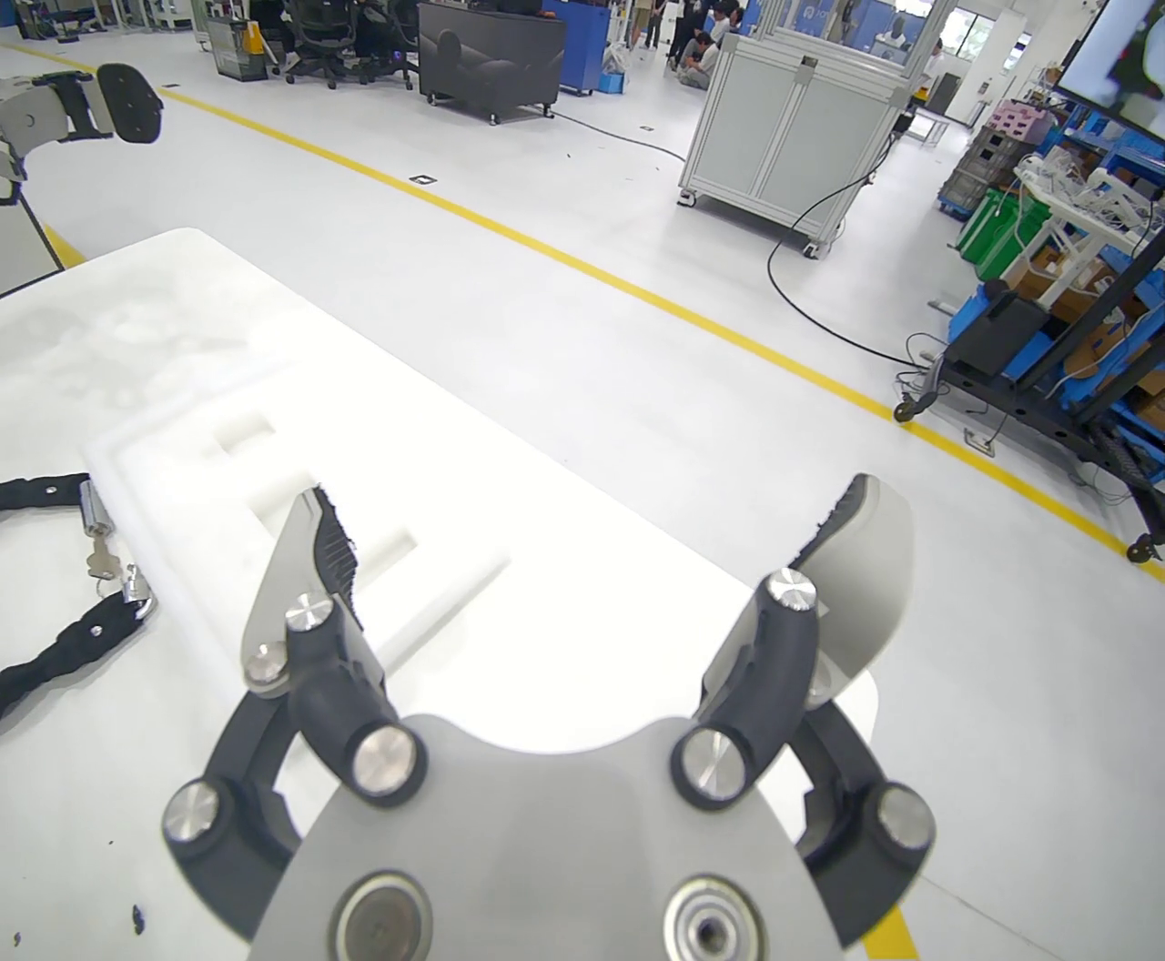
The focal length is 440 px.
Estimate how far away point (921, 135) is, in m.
5.32
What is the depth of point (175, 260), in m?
0.54
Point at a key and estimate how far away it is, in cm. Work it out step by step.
Pixel: (103, 565)
Endpoints: (104, 535), (104, 580)
Size in pixels = 580 - 535 = 45 px
Physical size ≈ 3.4 cm
Distance = focal length * physical size / size in pixels = 440 * 3.4 / 45 = 33.2 cm
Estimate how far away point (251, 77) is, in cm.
314.4
